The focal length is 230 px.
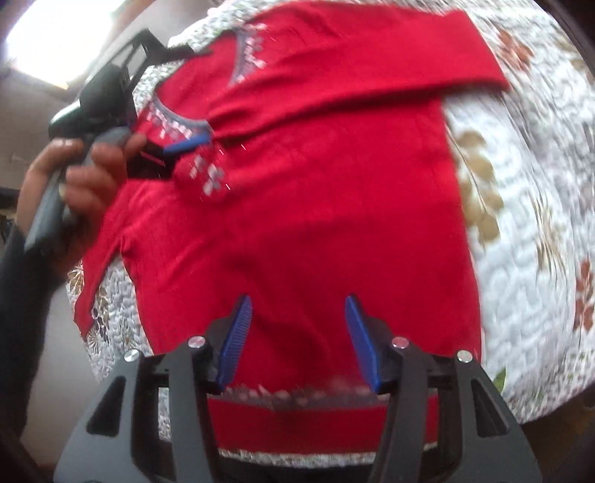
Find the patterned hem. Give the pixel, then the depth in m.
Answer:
[298, 394], 0.178 m

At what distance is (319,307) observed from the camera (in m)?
0.170

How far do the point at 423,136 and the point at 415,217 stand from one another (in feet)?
0.222

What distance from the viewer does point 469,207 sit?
0.134 m

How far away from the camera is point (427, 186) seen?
146 mm

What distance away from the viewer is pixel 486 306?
0.412ft

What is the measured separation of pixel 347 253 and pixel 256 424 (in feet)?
0.761

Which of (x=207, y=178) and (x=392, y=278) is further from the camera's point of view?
(x=207, y=178)

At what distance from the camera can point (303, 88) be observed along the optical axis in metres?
0.181

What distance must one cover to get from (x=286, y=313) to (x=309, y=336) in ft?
0.087

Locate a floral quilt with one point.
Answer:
(528, 238)

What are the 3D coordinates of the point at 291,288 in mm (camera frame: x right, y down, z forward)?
(-6, 36, 179)

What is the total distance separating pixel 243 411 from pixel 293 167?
27.2 cm

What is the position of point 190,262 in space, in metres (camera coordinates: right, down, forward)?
(-0.115, 0.020, 0.224)

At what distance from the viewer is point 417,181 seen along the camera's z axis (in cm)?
14.8

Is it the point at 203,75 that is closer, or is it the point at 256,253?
the point at 256,253

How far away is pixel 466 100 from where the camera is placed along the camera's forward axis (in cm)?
13.1

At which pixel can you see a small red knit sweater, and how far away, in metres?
[316,208], 0.175 metres

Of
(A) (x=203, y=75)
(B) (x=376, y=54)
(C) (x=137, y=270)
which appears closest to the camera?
(B) (x=376, y=54)

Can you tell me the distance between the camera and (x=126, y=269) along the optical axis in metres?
0.288
